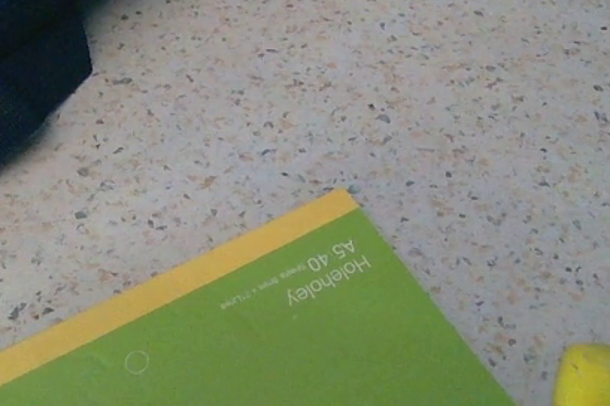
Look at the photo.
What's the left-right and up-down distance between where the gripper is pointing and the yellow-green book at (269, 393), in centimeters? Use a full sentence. Lining up the fingers on the yellow-green book at (269, 393) means moving them 0.2 cm right and 5.3 cm down.
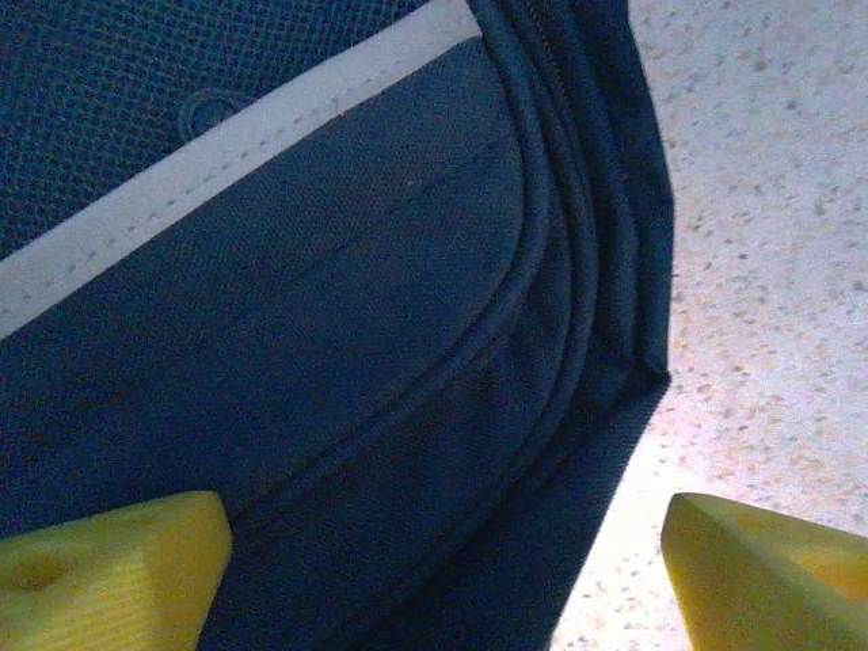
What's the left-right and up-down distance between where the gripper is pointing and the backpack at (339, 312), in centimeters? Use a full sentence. Lining up the fingers on the backpack at (339, 312) means moving them 2.1 cm left and 2.6 cm up.
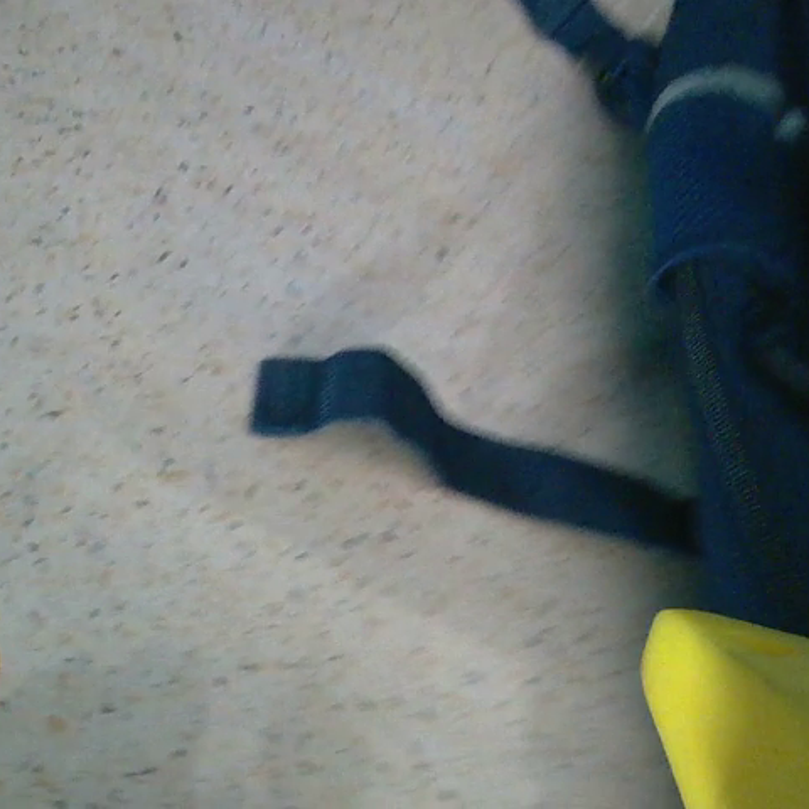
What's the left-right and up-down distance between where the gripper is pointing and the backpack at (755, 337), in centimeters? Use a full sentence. Lining up the fingers on the backpack at (755, 337) means moving them 12.8 cm right and 0.4 cm up.
